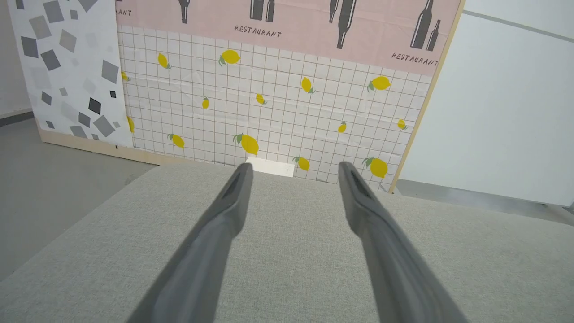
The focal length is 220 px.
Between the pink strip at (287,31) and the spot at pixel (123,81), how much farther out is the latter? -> roughly 134 mm
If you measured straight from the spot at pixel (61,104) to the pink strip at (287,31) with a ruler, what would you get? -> roughly 1141 mm
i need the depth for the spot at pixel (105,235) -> roughly 291 mm
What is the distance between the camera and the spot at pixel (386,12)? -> roughly 749 mm
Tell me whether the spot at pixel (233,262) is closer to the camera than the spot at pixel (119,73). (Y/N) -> Y
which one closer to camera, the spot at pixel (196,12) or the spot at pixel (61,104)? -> the spot at pixel (196,12)
